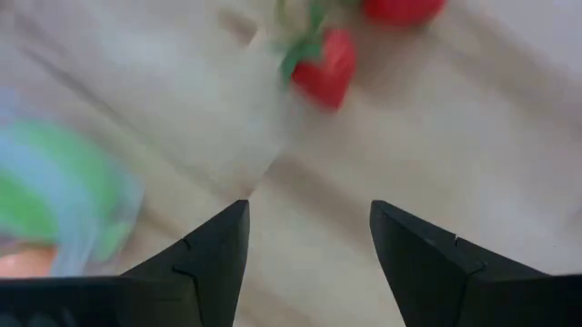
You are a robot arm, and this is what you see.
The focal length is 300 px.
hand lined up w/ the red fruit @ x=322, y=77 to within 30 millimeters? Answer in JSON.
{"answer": false}
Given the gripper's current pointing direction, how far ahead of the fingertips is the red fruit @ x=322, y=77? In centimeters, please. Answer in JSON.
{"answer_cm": 2.9}
